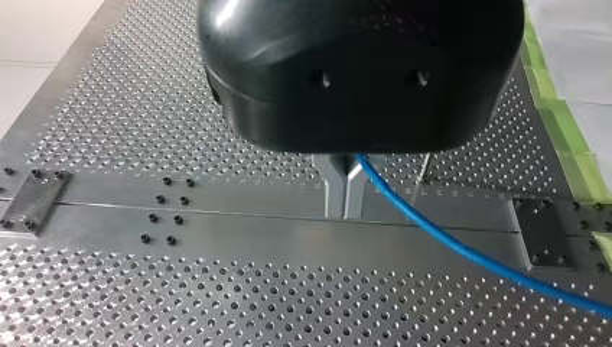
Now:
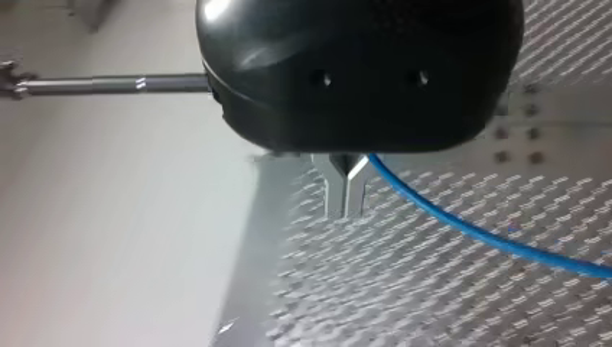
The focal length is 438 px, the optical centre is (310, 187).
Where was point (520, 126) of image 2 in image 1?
[170, 214]
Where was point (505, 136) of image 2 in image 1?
[156, 221]
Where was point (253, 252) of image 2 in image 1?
out of view
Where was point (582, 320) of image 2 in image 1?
out of view
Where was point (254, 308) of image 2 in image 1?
out of view
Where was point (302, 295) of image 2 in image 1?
out of view
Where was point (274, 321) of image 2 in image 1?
out of view
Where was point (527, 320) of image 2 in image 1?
out of view
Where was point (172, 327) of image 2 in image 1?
out of view
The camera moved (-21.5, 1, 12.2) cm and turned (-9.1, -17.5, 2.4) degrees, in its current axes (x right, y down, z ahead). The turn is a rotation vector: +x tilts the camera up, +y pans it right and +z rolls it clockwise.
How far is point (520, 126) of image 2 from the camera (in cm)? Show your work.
In image 1: (170, 214)
Lens distortion: small
With the camera's turn undone = (170, 214) rotated by (9.1, 17.5, -2.4) degrees = (308, 147)
Parallax in x = 308 − 520 = -212 px
Pixels from centre = 308 − 310 = -2 px
Depth = (focal length × move right − pixels from centre × move ahead) ÷ parallax = (438 × (-21.5) − (-2) × 12.2) ÷ (-212) = (-9417 − (-24.4)) ÷ (-212) = -9392.6 ÷ (-212) = 44.3 cm
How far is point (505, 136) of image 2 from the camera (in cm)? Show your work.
In image 1: (156, 221)
Lens distortion: small
With the camera's turn undone = (156, 221) rotated by (9.1, 17.5, -2.4) degrees = (296, 154)
Parallax in x = 296 − 505 = -209 px
Pixels from centre = 296 − 310 = -14 px
Depth = (focal length × move right − pixels from centre × move ahead) ÷ parallax = (438 × (-21.5) − (-14) × 12.2) ÷ (-209) = (-9417 − (-170.8)) ÷ (-209) = -9246.2 ÷ (-209) = 44.2 cm
